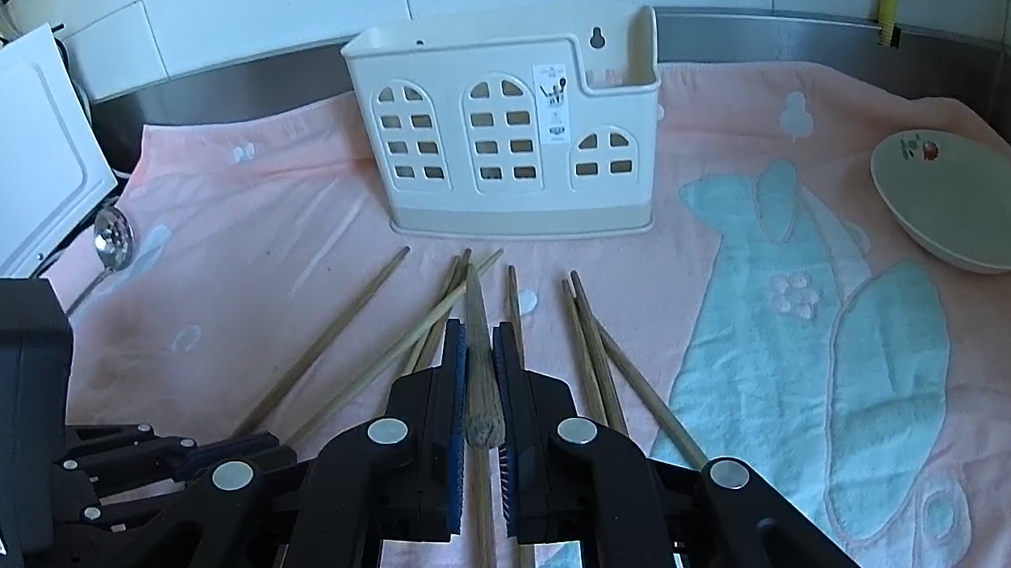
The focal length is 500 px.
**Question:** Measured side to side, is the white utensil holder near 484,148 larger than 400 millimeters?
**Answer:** no

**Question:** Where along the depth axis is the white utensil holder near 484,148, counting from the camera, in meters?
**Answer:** about 0.309 meters

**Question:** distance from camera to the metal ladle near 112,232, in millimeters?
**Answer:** about 394 millimeters

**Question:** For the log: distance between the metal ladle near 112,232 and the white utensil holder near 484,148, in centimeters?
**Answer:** about 37.5 centimeters

